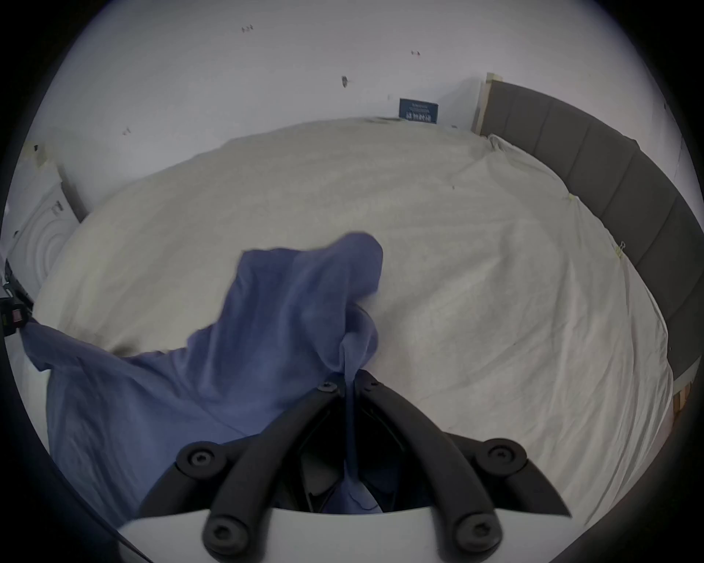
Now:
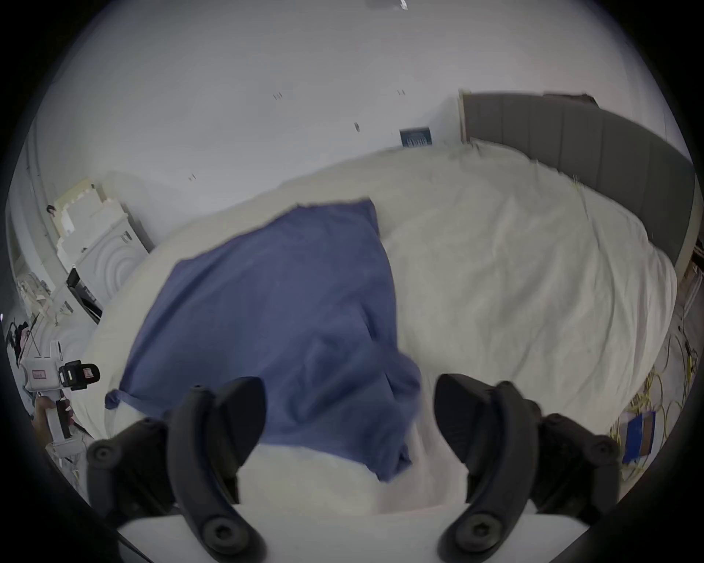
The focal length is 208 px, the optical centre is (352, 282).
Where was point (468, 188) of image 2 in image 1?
[513, 226]
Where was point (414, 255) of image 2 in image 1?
hidden
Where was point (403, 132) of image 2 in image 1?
[403, 101]
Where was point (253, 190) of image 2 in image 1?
[194, 149]
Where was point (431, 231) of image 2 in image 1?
[468, 345]
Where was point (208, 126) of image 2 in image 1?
[155, 66]
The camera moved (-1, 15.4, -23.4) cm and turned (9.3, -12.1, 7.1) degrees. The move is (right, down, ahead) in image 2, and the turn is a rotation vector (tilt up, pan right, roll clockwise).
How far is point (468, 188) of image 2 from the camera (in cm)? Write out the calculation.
Same point in image 1: (513, 226)
Lens distortion: too large to triangulate
Estimated depth: about 43.9 cm
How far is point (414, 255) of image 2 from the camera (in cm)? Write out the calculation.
Same point in image 1: hidden, so can't triangulate
Estimated depth: about 31.9 cm
